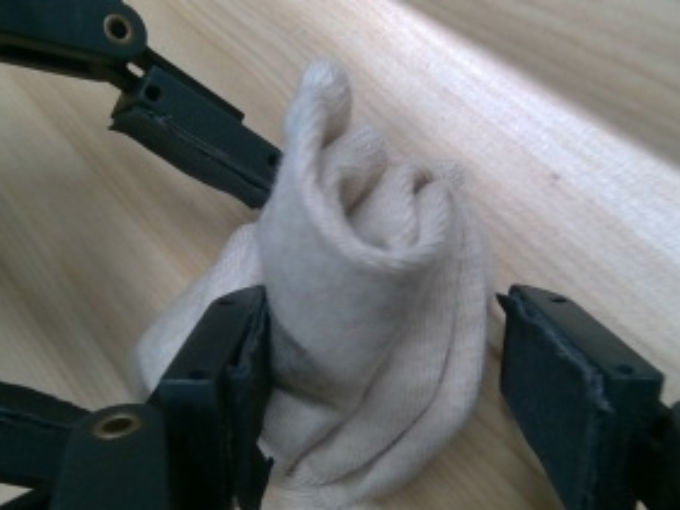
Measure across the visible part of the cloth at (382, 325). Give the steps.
Actual size ≈ 5.1 cm
Edge pixels: (233, 235), (481, 386)
Size in pixels = √((481 − 233)² + (386 − 235)²) = 290 px
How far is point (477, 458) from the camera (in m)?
0.106
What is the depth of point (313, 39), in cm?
14.4
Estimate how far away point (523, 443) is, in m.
0.104
